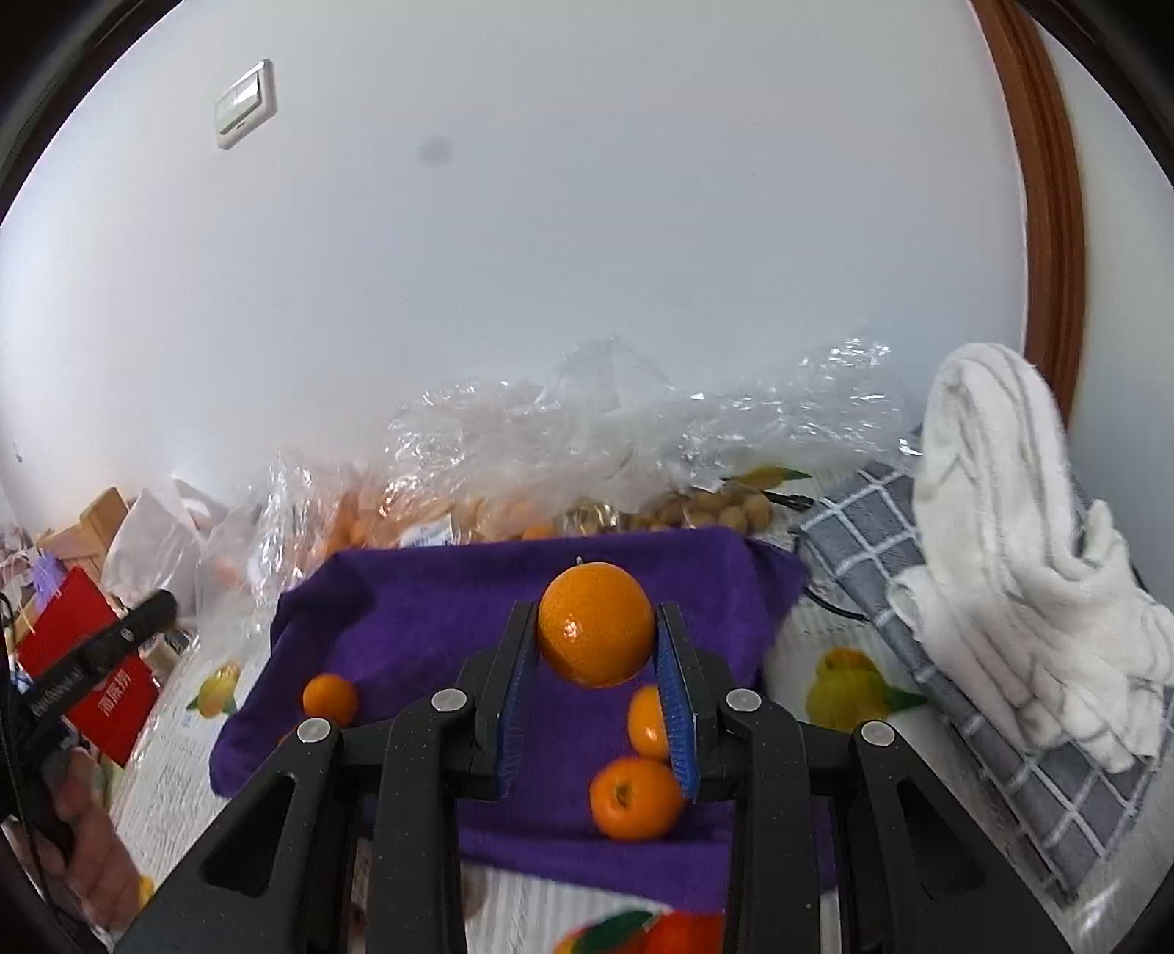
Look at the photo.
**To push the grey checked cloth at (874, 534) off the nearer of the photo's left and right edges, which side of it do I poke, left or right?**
Left.

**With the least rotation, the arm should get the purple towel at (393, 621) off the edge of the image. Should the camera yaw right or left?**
Right.

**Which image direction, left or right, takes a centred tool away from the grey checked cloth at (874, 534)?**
Left.

